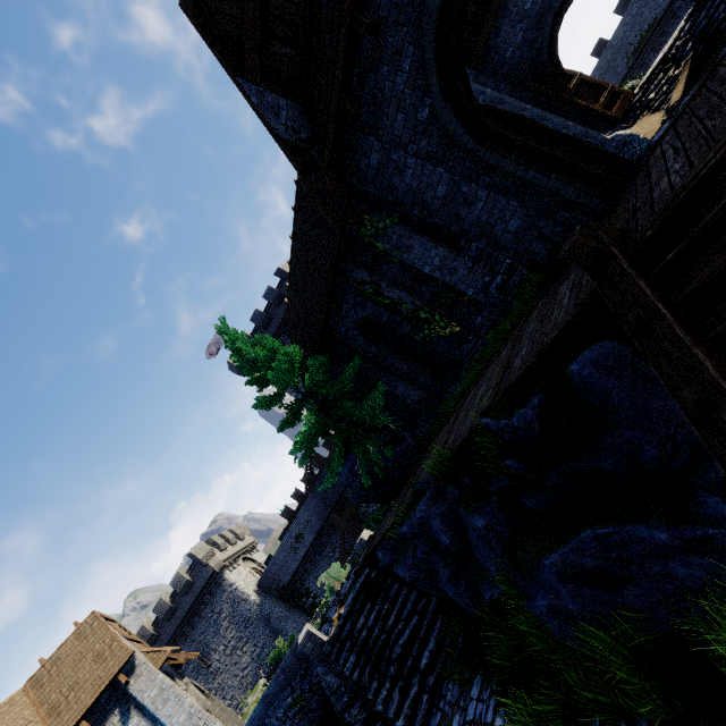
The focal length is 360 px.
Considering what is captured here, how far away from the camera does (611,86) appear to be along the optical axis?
12.9 metres

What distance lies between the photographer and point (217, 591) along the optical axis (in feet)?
111

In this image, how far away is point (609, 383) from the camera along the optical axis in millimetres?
3701

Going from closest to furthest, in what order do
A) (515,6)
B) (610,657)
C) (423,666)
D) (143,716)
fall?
(610,657)
(423,666)
(515,6)
(143,716)

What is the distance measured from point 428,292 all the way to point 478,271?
1.91 meters

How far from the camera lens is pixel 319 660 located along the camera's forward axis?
916cm

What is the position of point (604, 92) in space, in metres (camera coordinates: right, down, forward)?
(8.61, -9.66, 12.96)

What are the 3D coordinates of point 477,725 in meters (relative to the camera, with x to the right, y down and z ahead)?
(1.69, 5.38, 5.39)

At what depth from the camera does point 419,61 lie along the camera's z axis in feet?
19.4

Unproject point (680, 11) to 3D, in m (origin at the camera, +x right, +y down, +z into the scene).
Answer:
(24.55, -27.19, 28.11)

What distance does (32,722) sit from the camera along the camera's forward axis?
13.6 meters

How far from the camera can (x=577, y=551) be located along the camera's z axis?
11.7 ft

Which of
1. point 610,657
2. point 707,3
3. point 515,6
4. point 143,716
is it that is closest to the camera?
point 610,657

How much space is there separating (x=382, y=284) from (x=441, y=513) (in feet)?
26.8

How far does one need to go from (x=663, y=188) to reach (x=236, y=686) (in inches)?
1716

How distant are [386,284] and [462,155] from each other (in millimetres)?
6083

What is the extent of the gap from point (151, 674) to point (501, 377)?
18634mm

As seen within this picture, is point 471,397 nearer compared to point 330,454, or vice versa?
point 471,397

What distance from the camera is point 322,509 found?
3506 cm

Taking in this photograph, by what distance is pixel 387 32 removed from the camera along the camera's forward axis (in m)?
5.89

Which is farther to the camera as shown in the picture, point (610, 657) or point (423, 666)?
point (423, 666)

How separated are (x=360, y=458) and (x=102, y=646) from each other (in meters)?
14.2
